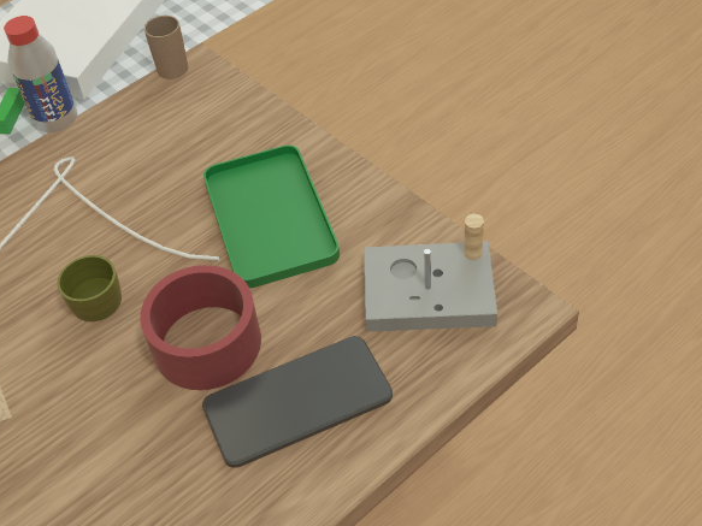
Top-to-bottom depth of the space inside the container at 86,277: 0.027 m
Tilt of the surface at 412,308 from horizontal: 0 degrees
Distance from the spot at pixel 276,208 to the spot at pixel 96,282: 0.176 m
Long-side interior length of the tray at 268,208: 0.147 m
